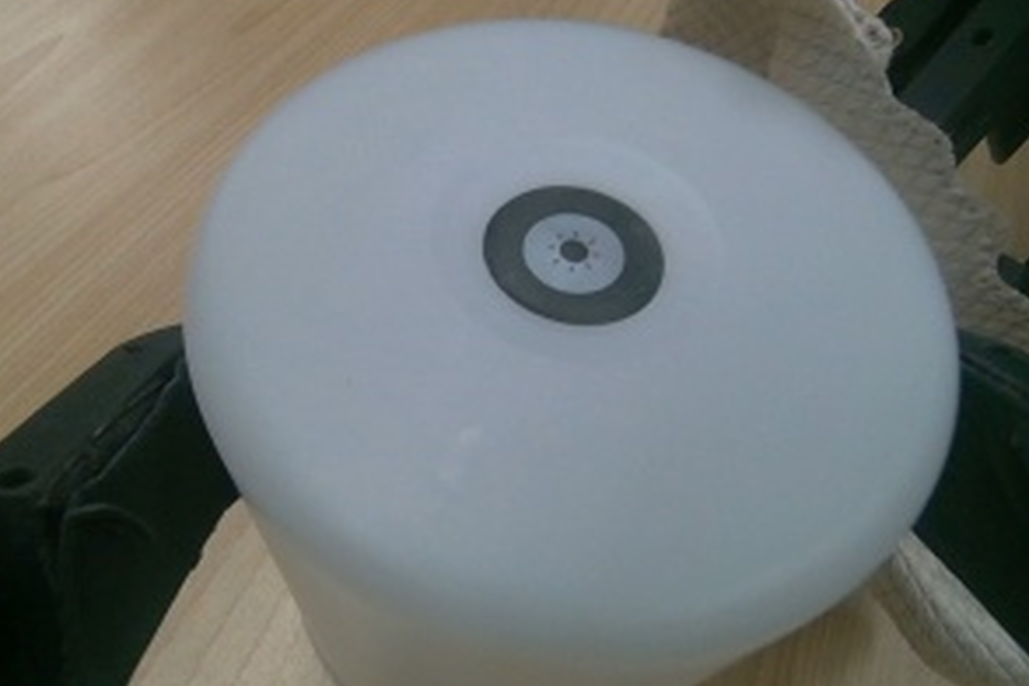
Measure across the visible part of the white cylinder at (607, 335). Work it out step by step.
Real size ≈ 7.0 cm
Endpoints: (252, 507), (895, 197)
Size in the image = √((895 − 252)² + (507 − 197)²) = 714 px
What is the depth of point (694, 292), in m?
0.069
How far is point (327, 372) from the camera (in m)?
0.063
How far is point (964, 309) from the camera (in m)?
0.122
